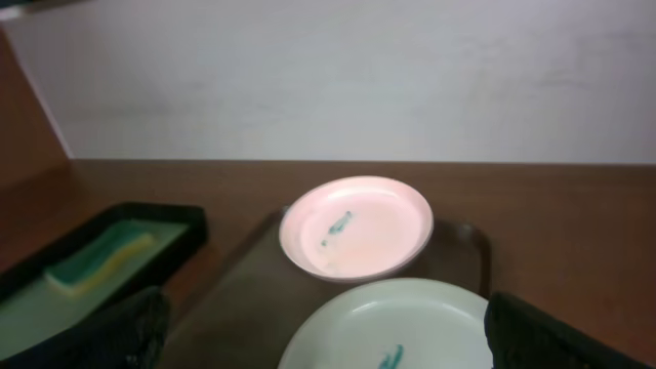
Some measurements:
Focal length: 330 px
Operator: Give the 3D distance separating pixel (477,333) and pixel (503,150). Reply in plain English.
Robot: Somewhere around 39.6 centimetres.
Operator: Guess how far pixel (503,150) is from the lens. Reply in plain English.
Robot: Around 56.8 centimetres.
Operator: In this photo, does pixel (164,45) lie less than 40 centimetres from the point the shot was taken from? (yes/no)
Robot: No
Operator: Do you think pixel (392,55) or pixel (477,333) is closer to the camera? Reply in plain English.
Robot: Pixel (477,333) is the nearer one.
